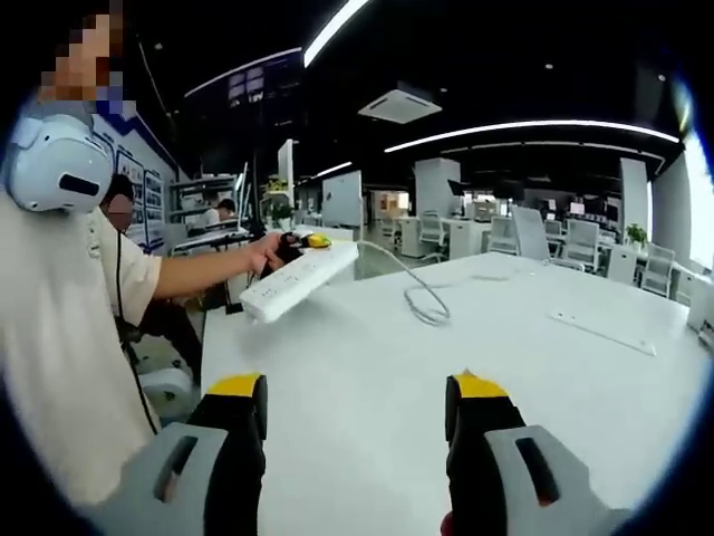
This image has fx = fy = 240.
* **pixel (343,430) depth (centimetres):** 18.2
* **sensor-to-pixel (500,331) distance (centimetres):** 33.7
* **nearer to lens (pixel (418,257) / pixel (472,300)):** pixel (472,300)
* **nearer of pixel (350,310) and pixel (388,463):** pixel (388,463)
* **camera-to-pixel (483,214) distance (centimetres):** 465.4
